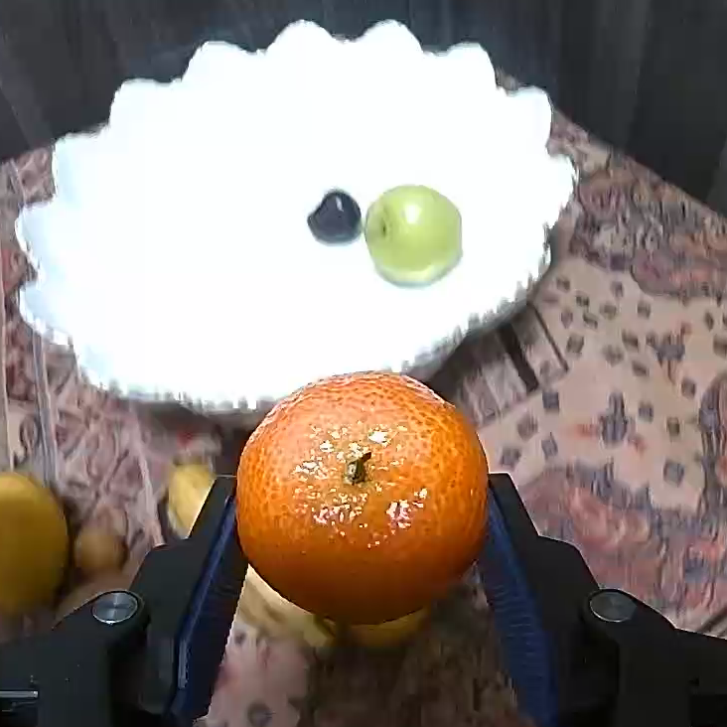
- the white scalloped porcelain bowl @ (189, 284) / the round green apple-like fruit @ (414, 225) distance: 5 in
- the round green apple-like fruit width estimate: 2 in
